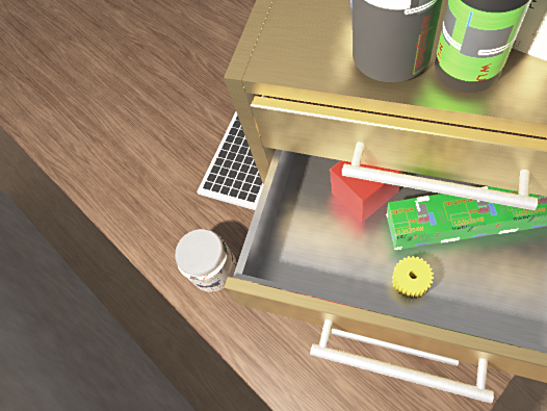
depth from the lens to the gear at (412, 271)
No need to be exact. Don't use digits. Forty-nine centimetres
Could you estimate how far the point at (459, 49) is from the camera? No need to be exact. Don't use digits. Thirty-five centimetres
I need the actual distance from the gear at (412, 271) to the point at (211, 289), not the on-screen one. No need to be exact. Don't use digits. Forty-four centimetres
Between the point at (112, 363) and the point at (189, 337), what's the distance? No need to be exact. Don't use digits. Forty-five centimetres
